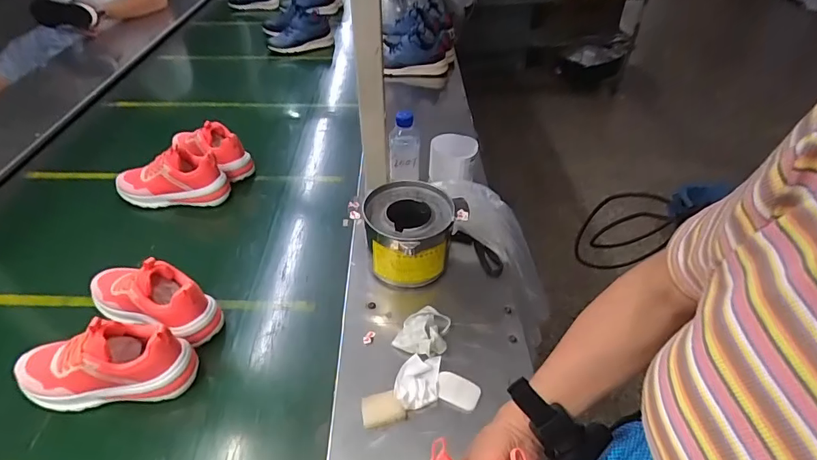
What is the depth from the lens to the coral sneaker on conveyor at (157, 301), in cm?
66.1
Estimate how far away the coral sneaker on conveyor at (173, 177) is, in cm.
89.8
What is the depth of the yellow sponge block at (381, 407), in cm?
56.1
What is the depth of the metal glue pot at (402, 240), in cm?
72.5
